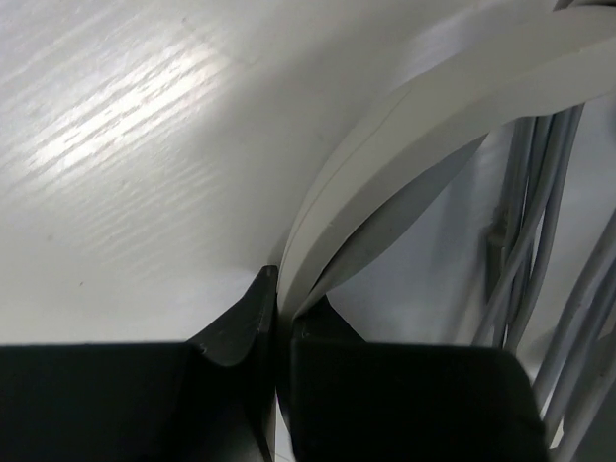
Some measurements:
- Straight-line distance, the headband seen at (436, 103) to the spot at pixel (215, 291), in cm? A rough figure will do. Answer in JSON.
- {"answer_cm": 11}
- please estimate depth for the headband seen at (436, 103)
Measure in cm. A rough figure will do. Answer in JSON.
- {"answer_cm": 8}
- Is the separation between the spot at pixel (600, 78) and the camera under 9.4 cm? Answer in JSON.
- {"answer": true}
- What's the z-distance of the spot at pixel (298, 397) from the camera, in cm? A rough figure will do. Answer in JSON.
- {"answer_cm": 3}
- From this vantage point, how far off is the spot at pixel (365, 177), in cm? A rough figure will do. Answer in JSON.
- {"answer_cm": 8}
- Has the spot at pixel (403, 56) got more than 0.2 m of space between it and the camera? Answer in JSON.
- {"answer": false}
